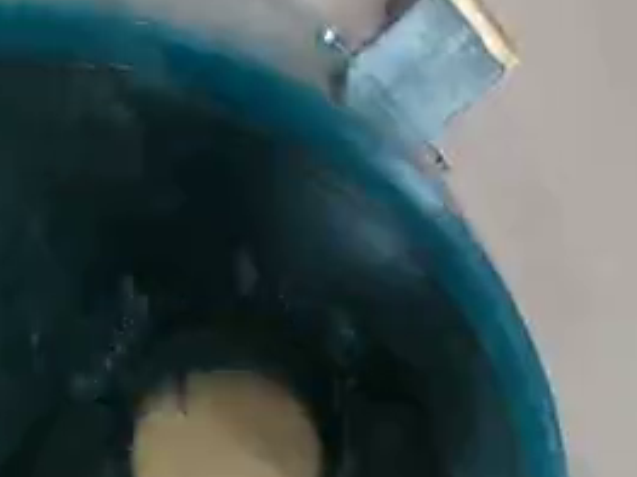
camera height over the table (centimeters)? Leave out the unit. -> 42.1
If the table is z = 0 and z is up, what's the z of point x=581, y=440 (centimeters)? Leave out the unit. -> 0.0
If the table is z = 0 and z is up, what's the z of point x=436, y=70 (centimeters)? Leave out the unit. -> 13.7
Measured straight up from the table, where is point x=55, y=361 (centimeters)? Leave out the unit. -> 26.3
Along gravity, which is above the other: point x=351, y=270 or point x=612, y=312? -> point x=351, y=270
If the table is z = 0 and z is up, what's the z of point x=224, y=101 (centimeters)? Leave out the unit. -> 26.4
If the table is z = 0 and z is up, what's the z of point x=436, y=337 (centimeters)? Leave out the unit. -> 26.3
